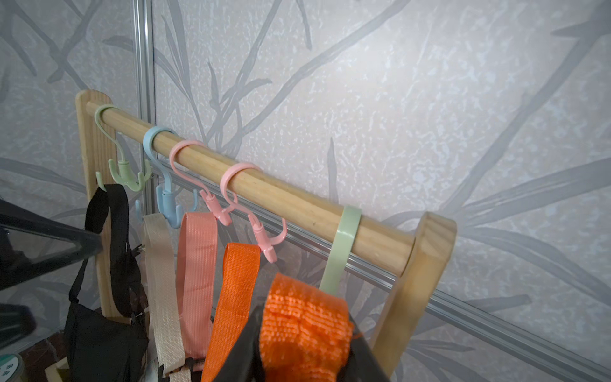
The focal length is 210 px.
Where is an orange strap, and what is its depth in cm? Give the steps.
Location: (306, 325)
Edges: (261, 325), (350, 341)
Size in the image = sqrt((350 - 261)**2 + (341 - 325)**2) = 90 px
Real size ~ 2.8 cm
Distance = focal length * real size / size in the image = 210 * 2.8 / 90 = 6.5 cm
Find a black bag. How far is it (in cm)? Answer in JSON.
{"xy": [105, 344], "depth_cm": 46.2}
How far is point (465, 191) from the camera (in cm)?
34.7
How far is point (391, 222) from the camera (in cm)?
41.2
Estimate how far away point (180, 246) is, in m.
0.29
